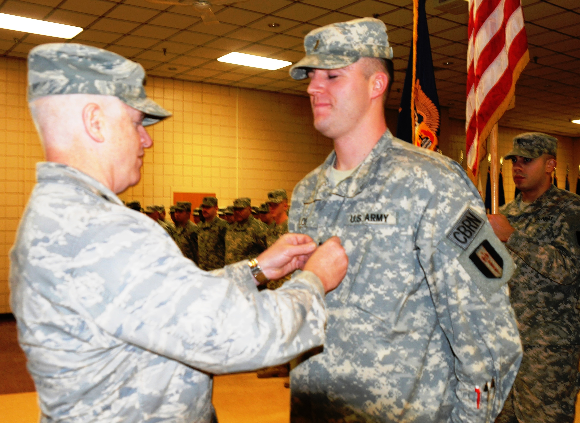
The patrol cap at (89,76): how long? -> 0.27 m
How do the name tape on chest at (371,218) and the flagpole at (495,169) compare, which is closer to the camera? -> the name tape on chest
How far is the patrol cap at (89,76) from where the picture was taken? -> 1.35 m
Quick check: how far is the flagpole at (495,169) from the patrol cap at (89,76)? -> 1.44 m
